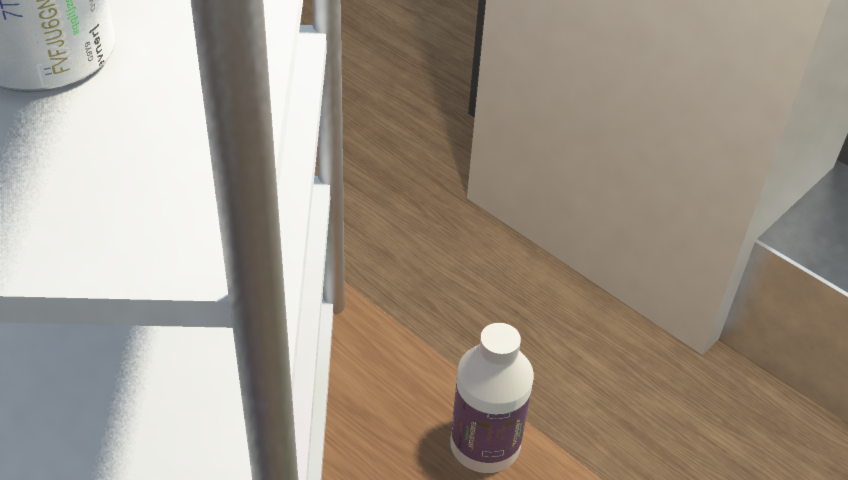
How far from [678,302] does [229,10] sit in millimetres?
1852

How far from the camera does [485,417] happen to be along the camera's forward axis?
83.2 cm

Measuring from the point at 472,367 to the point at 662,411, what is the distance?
1260 mm

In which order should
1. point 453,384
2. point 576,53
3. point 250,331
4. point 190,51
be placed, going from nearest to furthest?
point 250,331, point 190,51, point 453,384, point 576,53

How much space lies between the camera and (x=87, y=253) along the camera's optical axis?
0.415 metres

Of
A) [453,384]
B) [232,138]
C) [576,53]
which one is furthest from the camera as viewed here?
[576,53]

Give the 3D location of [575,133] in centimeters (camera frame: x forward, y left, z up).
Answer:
(202.6, -28.4, 20.0)

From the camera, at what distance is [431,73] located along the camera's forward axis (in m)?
2.695

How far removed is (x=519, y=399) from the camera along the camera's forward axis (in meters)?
0.823

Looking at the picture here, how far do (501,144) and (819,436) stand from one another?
2.697 feet

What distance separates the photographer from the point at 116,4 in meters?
0.534

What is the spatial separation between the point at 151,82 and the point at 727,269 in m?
1.587

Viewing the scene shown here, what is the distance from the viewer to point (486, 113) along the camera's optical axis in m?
2.180

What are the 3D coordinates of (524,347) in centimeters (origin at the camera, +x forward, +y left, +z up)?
(208.9, -19.5, -20.8)

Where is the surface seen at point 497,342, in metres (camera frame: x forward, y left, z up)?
(0.805, -0.055, -0.076)

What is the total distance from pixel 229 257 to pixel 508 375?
470 millimetres

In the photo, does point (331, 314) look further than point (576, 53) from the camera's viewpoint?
No

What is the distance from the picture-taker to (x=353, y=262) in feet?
7.310

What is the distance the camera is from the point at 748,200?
5.944ft

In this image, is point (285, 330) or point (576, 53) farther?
point (576, 53)

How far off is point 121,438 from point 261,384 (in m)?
0.145

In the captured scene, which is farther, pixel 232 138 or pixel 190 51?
pixel 190 51

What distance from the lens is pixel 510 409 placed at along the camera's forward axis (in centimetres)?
82.7
